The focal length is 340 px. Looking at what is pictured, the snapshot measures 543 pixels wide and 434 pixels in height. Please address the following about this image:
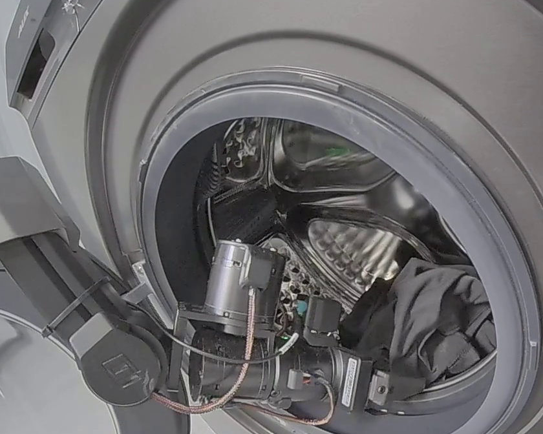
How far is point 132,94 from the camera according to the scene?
241 millimetres

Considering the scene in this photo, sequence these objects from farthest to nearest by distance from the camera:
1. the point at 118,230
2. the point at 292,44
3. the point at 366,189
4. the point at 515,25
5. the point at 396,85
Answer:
the point at 366,189, the point at 118,230, the point at 292,44, the point at 396,85, the point at 515,25

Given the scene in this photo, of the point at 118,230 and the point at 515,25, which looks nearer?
the point at 515,25

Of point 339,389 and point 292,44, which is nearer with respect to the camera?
point 292,44

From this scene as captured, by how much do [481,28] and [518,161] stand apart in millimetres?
52

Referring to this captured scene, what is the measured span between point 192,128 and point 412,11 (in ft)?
0.45

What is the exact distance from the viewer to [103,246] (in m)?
0.37

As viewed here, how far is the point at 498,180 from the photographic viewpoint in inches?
4.56

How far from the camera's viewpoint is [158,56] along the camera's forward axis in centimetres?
21.1

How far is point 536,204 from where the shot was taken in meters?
0.11

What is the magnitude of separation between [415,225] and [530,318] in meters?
0.33

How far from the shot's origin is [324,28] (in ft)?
0.47

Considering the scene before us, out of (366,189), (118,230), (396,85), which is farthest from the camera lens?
(366,189)

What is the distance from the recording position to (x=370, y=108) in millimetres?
140

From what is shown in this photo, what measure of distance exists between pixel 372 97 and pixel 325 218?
424 mm

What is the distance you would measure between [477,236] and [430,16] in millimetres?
90

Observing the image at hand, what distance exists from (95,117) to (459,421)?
37.8 centimetres

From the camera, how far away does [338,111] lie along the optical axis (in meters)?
0.15

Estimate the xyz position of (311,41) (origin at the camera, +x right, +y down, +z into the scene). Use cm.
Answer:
(1.4, -7.9, 14.9)

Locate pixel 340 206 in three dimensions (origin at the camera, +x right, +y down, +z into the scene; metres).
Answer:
(0.105, -0.018, 0.522)

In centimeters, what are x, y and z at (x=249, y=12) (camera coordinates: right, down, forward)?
(-1.5, -9.8, 16.1)

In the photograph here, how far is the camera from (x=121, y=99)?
25.0 centimetres
